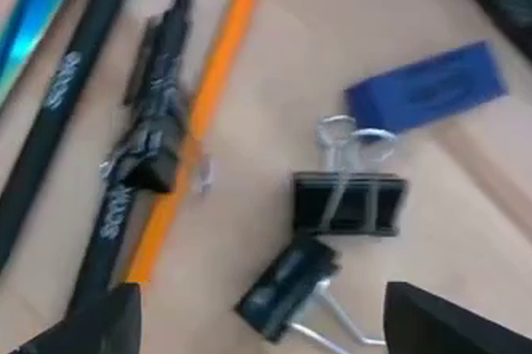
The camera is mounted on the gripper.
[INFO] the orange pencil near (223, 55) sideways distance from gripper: 0.011 m to the left
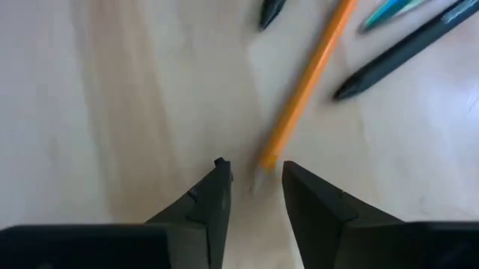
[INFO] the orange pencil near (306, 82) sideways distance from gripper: 0.021 m to the right
